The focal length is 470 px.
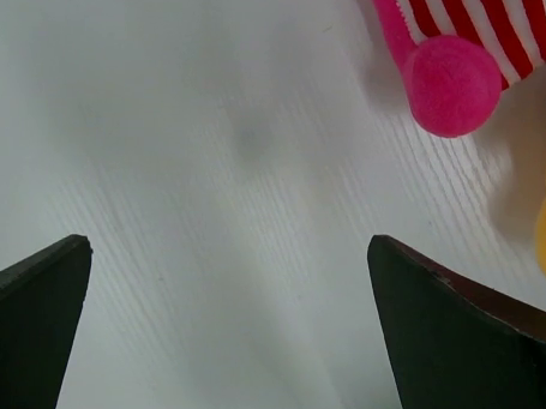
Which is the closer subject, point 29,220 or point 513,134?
point 513,134

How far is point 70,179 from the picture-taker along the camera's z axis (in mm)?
285

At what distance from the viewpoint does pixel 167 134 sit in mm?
270

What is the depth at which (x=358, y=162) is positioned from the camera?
26.3cm

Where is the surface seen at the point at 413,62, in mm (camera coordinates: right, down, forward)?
(55, -56, 185)

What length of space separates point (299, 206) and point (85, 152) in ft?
0.438

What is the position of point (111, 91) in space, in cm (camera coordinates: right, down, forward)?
(-9.5, -6.6, 26.7)

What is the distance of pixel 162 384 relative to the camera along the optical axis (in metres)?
0.319

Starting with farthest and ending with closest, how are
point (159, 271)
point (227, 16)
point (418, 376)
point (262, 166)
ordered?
1. point (159, 271)
2. point (262, 166)
3. point (227, 16)
4. point (418, 376)

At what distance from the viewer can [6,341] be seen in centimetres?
9.2

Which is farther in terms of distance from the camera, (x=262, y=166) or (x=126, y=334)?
(x=126, y=334)

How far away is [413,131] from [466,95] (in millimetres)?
79

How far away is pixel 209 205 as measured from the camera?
0.280 meters

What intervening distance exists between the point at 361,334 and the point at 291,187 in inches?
3.93

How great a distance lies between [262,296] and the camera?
29.2 cm

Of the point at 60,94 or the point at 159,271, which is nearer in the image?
the point at 60,94

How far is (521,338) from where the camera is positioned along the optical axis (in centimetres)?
7.6

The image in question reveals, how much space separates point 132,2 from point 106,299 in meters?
0.186

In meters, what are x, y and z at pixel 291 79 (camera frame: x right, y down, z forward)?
(0.010, -0.068, 0.254)

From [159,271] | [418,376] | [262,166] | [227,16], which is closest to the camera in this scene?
[418,376]

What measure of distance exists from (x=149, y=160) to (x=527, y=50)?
198 millimetres

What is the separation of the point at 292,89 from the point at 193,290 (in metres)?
0.138

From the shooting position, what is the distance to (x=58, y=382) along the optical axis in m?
0.121
